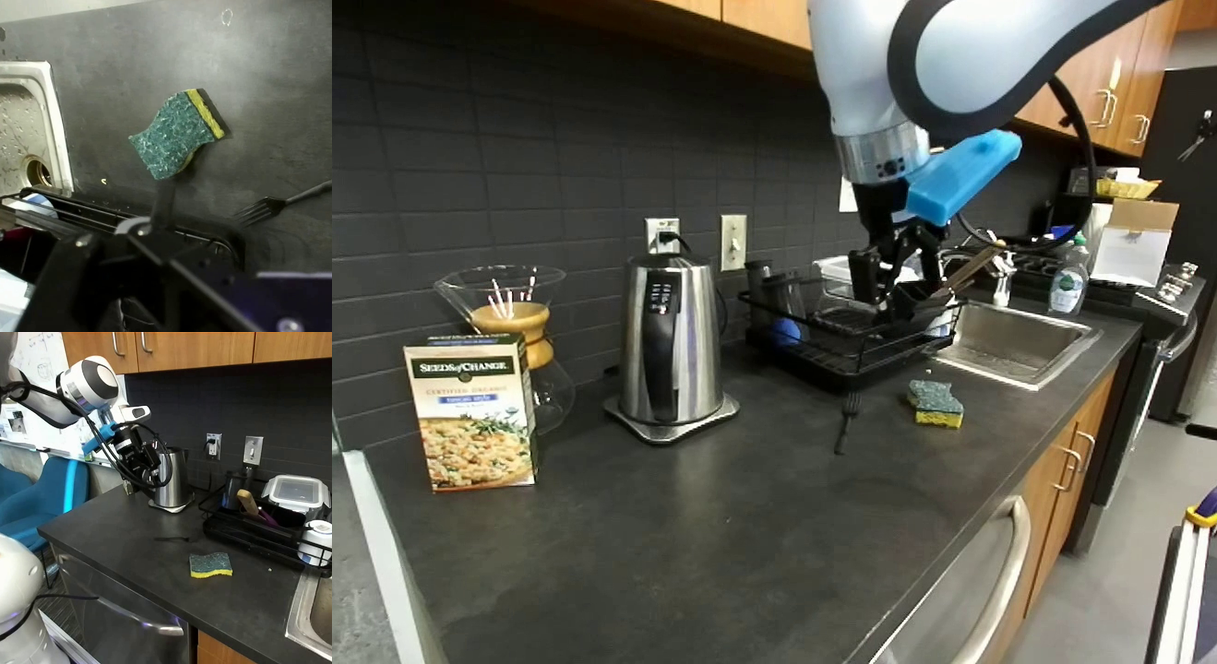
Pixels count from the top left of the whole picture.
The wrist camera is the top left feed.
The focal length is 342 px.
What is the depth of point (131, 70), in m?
0.44
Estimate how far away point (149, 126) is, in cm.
42.4
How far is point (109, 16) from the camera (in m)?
0.43
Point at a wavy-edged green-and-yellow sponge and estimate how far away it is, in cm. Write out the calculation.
Position in the image: (173, 136)
Edges: (142, 160), (213, 104)
Apparent size = √((213 − 142)² + (160 − 104)²) = 90 px
True size ≈ 11.7 cm
Depth = focal length × true size ÷ apparent size = 342 × 11.7 ÷ 90 = 44.5 cm
